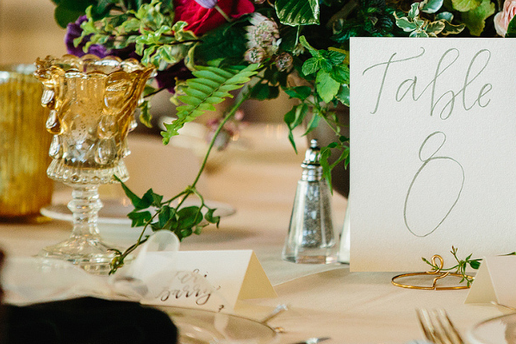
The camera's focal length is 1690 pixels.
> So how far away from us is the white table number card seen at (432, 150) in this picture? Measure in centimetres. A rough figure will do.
127cm.
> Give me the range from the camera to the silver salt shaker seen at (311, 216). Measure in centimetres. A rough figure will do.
134cm.
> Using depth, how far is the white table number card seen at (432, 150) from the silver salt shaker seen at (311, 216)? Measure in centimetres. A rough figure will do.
14cm.
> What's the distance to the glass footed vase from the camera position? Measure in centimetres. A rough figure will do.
127cm.
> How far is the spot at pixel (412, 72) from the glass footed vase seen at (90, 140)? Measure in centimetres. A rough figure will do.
25cm.
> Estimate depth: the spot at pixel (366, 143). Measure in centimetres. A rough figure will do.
126cm.
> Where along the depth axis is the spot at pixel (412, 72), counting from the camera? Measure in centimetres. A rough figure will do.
126cm.
